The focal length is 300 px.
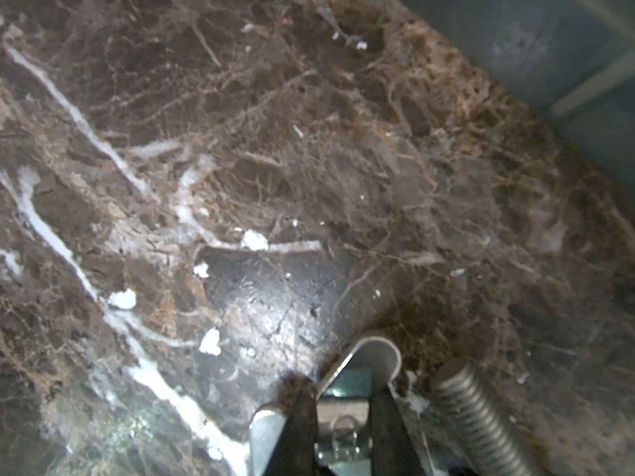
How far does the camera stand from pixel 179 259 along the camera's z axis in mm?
116

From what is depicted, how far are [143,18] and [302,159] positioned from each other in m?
0.077

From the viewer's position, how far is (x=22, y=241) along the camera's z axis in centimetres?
13.4

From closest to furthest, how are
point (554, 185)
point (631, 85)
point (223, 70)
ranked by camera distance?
point (631, 85), point (554, 185), point (223, 70)

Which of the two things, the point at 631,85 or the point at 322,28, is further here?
the point at 322,28

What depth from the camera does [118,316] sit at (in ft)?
0.408

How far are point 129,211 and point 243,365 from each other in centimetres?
6.9

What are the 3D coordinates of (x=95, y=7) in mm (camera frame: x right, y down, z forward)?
(-81, -80, 117)

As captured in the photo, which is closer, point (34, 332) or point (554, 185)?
point (554, 185)

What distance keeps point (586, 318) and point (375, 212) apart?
2.76 inches

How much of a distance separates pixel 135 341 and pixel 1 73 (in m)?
0.113

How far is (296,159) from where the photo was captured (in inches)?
4.00

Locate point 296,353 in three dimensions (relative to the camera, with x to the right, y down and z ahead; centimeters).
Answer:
(-0.7, 3.8, 10.7)

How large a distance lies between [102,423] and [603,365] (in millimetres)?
182

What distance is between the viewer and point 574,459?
86 mm

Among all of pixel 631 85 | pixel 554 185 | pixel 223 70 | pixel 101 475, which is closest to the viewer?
pixel 631 85

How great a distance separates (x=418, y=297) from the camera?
9.5 centimetres

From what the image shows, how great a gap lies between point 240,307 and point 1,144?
0.387 feet

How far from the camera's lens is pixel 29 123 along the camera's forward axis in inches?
5.05

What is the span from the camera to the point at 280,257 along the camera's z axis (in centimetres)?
10.6

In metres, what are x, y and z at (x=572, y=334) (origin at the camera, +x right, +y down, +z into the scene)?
(0.077, 0.027, 0.084)

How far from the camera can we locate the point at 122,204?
0.120 m
